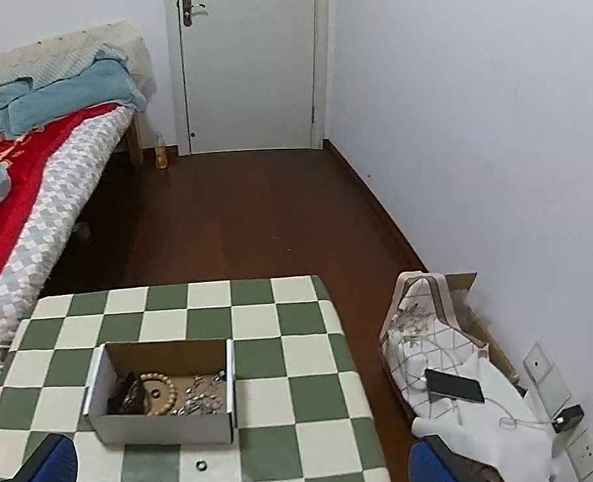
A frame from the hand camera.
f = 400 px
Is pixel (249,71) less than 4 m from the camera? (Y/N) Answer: Y
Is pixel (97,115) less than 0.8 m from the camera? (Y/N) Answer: N
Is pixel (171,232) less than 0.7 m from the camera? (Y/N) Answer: N
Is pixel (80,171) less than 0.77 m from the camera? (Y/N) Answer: N
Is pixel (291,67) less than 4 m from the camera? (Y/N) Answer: Y
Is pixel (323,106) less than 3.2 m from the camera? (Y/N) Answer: Y
